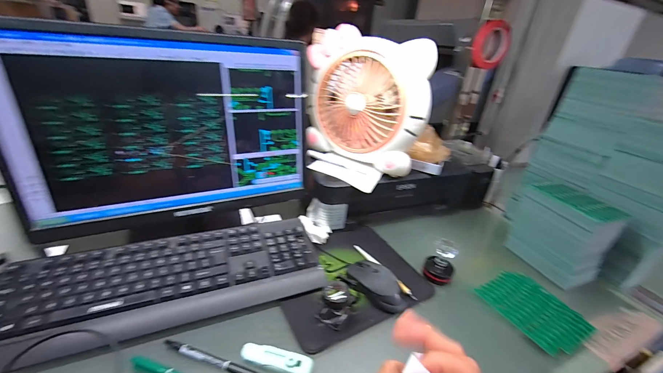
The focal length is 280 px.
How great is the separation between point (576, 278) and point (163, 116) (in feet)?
2.515

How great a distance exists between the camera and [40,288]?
0.379 m

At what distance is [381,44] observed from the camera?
52.5cm

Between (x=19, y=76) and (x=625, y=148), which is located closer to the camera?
(x=19, y=76)

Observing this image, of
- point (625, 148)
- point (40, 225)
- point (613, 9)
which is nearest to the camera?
point (40, 225)

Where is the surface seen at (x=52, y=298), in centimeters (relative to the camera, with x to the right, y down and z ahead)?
(-36.6, 14.7, 36.8)

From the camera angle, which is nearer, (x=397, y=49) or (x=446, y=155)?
(x=397, y=49)

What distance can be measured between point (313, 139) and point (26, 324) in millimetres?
529

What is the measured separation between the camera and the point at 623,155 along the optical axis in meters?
0.510

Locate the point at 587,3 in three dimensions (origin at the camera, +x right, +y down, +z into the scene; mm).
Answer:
(1325, -945, 1447)

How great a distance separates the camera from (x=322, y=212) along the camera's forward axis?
1.907 ft

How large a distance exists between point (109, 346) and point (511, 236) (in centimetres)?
71.6

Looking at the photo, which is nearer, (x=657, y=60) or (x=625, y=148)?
(x=625, y=148)

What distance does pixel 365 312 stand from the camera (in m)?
0.425

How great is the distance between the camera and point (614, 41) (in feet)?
4.718

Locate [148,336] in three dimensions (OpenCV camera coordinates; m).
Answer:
(-0.237, 0.194, 0.363)

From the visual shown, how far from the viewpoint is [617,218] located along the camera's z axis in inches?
18.17

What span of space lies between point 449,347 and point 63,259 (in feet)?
1.730

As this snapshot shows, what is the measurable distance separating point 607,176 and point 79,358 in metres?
0.874

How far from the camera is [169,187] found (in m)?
0.830

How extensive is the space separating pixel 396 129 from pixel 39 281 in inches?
23.54

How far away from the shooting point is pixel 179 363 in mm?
334

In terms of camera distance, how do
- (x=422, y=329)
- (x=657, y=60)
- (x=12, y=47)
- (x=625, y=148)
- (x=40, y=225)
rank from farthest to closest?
1. (x=657, y=60)
2. (x=625, y=148)
3. (x=40, y=225)
4. (x=12, y=47)
5. (x=422, y=329)
